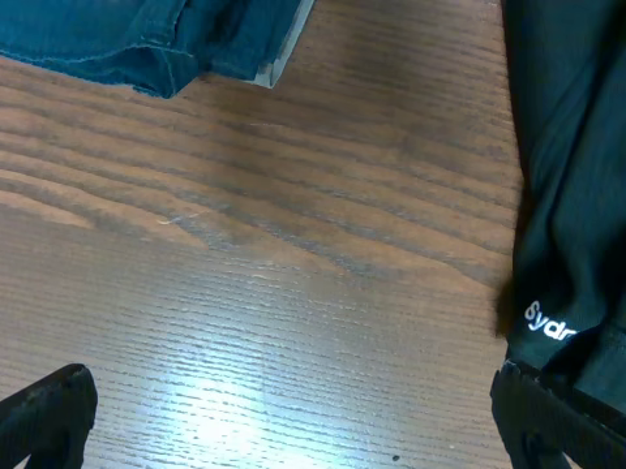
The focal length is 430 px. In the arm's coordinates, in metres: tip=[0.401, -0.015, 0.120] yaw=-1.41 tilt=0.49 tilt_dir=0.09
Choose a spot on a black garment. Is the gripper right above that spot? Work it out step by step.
Black garment: pixel (609, 56)
Where the gripper would land: (283, 305)
Error right in the image ≈ 0.162 m
Error up in the image ≈ 0.128 m
Image right, in the arm's axes = (cos(yaw), sin(yaw)) = (cos(-1.41), sin(-1.41)) = (0.160, -0.987)
Image up, in the arm's axes = (-sin(yaw), cos(yaw)) = (0.987, 0.160)
Move = error right × image right + error up × image up = 0.162 × (0.160, -0.987) + 0.128 × (0.987, 0.160) = (0.152, -0.139) m
Target = tip + move = (0.401, -0.015) + (0.152, -0.139) = (0.553, -0.154) m
Length of the move = √(0.152² + (-0.139)²) = 0.206 m
Lined up (within 0.02 m)? 0.206 ≥ 0.02, so no
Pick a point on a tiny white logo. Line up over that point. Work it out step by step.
Tiny white logo: pixel (554, 330)
Where the gripper would land: (283, 305)
Error right in the image ≈ 0.125 m
Error up in the image ≈ -0.006 m
Image right, in the arm's axes = (cos(yaw), sin(yaw)) = (cos(-1.41), sin(-1.41)) = (0.160, -0.987)
Image up, in the arm's axes = (-sin(yaw), cos(yaw)) = (0.987, 0.160)
Move = error right × image right + error up × image up = 0.125 × (0.160, -0.987) + (-0.006) × (0.987, 0.160) = (0.014, -0.124) m
Target = tip + move = (0.401, -0.015) + (0.014, -0.124) = (0.415, -0.139) m
Length of the move = √(0.014² + (-0.124)²) = 0.125 m
Lined up before moving (within 0.02 m)? 0.125 ≥ 0.02, so no
